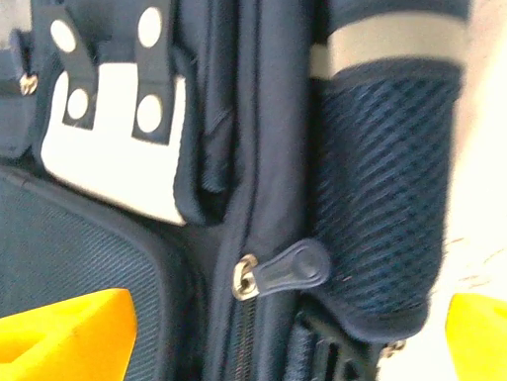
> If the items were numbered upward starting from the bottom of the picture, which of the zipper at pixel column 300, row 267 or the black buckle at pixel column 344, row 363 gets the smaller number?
the black buckle
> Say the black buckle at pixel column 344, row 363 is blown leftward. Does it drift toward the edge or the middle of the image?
the middle
